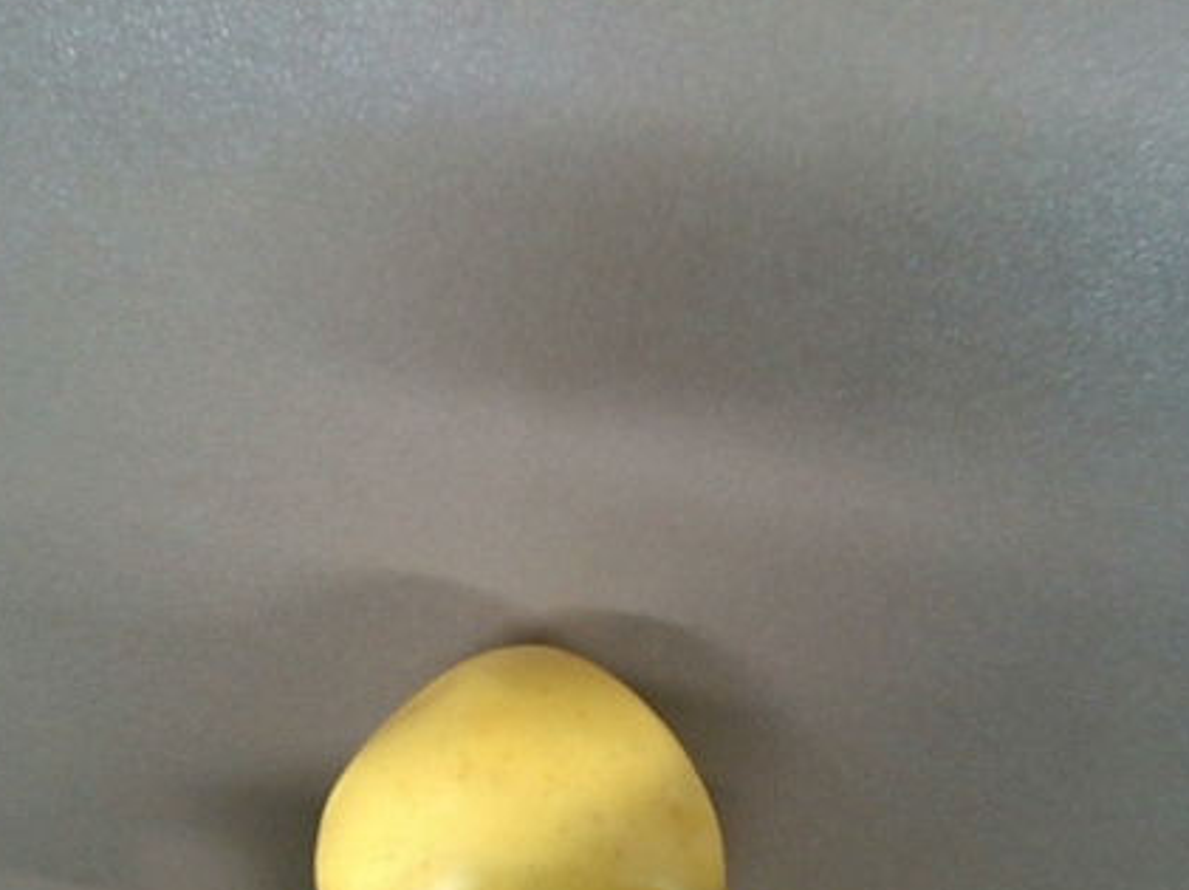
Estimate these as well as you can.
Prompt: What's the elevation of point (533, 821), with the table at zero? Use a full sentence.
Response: Measured up from the table, point (533, 821) is at 3.0 centimeters.

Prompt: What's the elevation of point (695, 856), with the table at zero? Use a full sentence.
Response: Relative to the table, the height of point (695, 856) is 2.2 centimeters.

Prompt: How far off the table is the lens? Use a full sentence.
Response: The lens's height over the table is 13.5 centimeters.

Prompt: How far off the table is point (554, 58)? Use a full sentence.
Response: Point (554, 58) is 0.0 centimeters above the table.

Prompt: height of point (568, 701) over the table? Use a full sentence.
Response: Relative to the table, the height of point (568, 701) is 1.5 centimeters.

